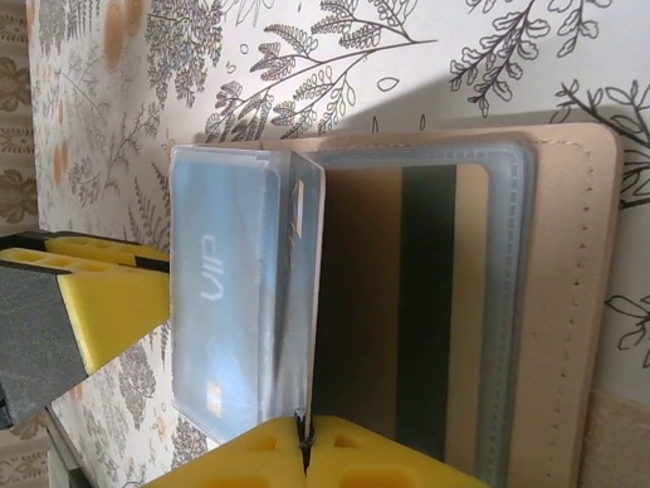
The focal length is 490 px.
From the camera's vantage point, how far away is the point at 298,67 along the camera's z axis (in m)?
0.14

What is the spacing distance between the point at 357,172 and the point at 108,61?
0.811ft

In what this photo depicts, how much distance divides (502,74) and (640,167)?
1.15 inches

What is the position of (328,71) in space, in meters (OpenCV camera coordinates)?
(0.001, -0.045, 0.129)

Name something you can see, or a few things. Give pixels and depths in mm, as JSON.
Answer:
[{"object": "striped card", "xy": [428, 318], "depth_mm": 98}]

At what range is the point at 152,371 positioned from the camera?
0.26m

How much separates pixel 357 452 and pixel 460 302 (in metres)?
0.03

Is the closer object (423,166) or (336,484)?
(336,484)

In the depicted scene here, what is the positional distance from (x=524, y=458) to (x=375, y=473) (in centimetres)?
3.3

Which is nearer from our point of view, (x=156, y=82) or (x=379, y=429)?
(x=379, y=429)

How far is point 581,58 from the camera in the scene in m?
0.08

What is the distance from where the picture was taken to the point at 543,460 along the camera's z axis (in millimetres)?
85

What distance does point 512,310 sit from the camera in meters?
0.09

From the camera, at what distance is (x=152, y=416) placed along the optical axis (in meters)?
0.26

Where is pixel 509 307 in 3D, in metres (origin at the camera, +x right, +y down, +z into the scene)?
(0.032, 0.011, 0.086)

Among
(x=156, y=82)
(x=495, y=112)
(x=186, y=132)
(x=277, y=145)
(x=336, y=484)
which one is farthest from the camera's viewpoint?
(x=156, y=82)

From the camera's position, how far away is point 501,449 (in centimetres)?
9.0

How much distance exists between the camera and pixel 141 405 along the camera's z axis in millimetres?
276
